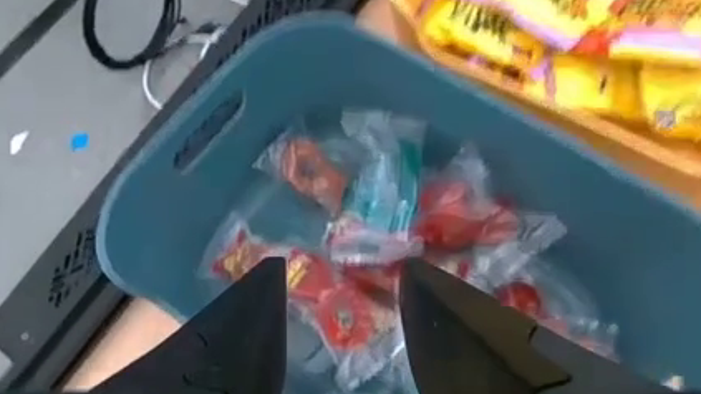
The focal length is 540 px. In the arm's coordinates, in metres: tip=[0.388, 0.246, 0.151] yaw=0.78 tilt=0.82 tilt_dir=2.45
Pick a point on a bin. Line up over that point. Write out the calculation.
Bin: at (161, 197)
Spot straight below the gripper: (365, 366)
Offset right in the picture ≈ -0.081 m
Offset up in the picture ≈ 0.065 m
Picture right, in the arm's axes = (cos(yaw), sin(yaw)) = (cos(0.78), sin(0.78)) = (0.711, 0.703)
Picture up, in the arm's axes = (-sin(yaw), cos(yaw)) = (-0.703, 0.711)
Move = offset right * picture right + offset up * picture up = -0.081 * (0.711, 0.703) + 0.065 * (-0.703, 0.711) = (-0.103, -0.011) m
New position = tip + move = (0.388, 0.246) + (-0.103, -0.011) = (0.285, 0.235) m
Length of the move = sqrt((-0.103)^2 + (-0.011)^2) = 0.104 m
Lined up to begin with (within 0.02 m)? 0.104 >= 0.02, so no
